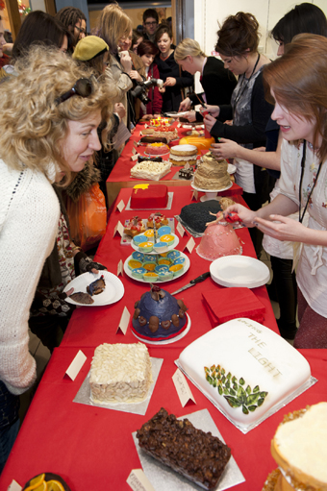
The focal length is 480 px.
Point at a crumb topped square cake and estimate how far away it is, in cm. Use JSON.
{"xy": [120, 373], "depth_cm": 137.0}
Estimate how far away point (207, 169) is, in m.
2.633
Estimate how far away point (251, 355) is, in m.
1.380
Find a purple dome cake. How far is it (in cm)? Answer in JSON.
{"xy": [159, 315], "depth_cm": 156.8}
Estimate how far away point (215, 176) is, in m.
2.644
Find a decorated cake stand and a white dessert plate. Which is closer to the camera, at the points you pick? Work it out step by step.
Decorated cake stand: pixel (210, 192), depth ≈ 263.0 cm
White dessert plate: pixel (159, 281), depth ≈ 187.5 cm
Depths: 187.5 < 263.0
Answer: white dessert plate
